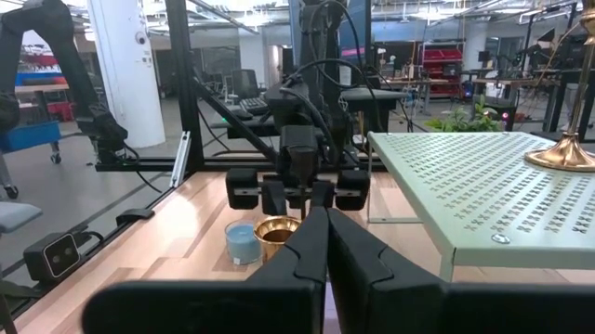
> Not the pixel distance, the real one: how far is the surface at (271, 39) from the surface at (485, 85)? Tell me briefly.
About 9.1 feet, straight-line.
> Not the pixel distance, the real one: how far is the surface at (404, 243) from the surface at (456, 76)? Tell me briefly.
About 14.0 feet, straight-line.
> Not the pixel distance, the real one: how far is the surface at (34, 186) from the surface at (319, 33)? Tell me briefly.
About 11.6 feet, straight-line.
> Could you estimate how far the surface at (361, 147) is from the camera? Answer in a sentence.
It's about 2.9 feet away.
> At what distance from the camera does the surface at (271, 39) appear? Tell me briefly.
About 12.2 feet from the camera.
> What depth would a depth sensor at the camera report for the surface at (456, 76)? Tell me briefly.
Depth: 13.1 feet.
